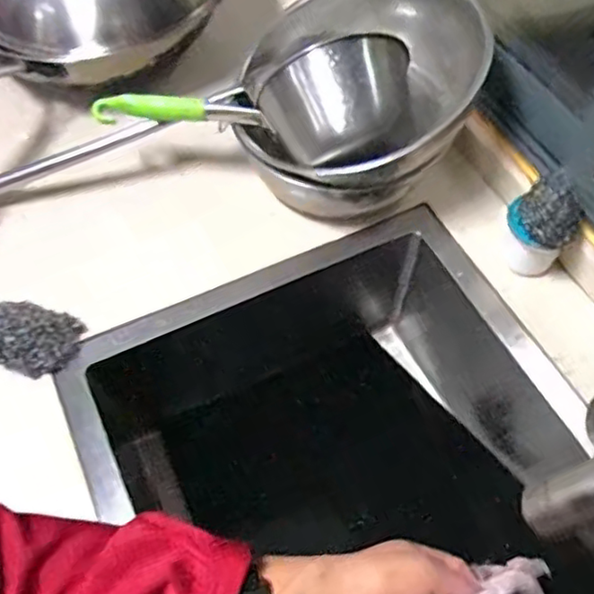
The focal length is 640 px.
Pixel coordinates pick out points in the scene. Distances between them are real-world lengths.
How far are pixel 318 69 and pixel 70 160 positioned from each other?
0.275 meters

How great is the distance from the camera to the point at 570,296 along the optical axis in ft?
2.053

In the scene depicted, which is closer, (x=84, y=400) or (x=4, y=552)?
(x=4, y=552)

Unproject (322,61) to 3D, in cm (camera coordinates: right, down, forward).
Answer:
(2.1, -19.4, 52.2)

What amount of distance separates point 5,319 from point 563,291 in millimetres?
523

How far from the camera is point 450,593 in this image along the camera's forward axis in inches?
16.15

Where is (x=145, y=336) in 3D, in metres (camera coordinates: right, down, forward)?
(-0.141, 0.036, 0.590)

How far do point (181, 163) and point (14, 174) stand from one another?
0.573ft

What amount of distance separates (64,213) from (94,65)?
0.161 m

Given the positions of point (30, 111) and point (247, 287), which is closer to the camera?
point (247, 287)

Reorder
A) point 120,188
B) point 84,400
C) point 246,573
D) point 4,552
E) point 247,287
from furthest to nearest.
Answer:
point 120,188 > point 247,287 > point 84,400 > point 246,573 > point 4,552

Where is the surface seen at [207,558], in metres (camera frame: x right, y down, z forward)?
(-0.050, 0.147, 0.359)

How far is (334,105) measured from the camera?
53.3 cm

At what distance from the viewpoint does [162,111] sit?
2.009 feet

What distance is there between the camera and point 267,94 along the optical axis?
57.1cm

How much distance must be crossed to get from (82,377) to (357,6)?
0.452m

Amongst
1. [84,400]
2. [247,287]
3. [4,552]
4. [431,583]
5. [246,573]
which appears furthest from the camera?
[247,287]

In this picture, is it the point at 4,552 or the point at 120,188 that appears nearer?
the point at 4,552

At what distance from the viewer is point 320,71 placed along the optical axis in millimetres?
524

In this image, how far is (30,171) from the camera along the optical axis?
63.3cm

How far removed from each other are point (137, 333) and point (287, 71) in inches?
10.64

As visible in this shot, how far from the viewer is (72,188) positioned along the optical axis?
2.258 ft

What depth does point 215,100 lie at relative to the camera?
63.3cm
